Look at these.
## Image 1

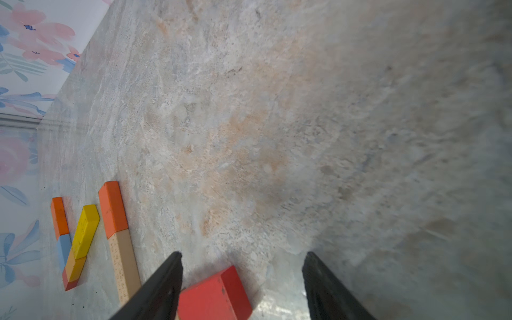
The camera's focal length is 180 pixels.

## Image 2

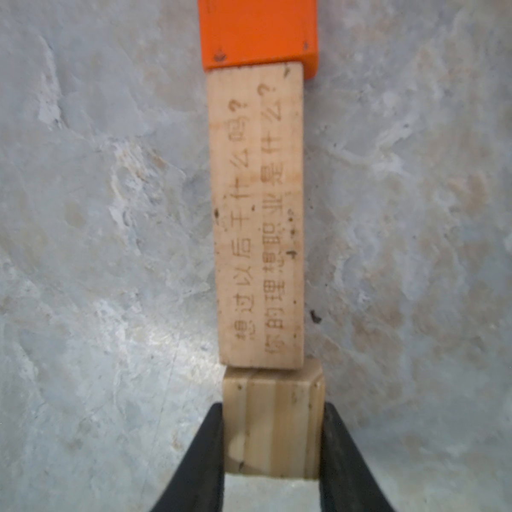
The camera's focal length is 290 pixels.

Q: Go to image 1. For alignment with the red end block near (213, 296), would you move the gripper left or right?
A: left
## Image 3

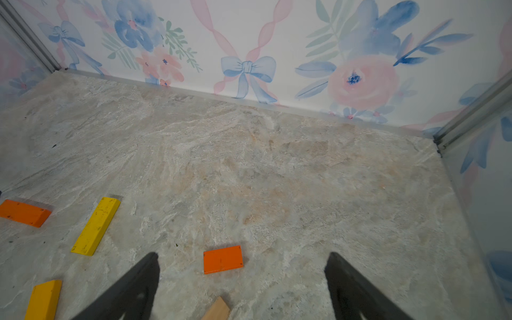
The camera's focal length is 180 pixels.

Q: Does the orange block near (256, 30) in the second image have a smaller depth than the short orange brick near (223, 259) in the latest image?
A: yes
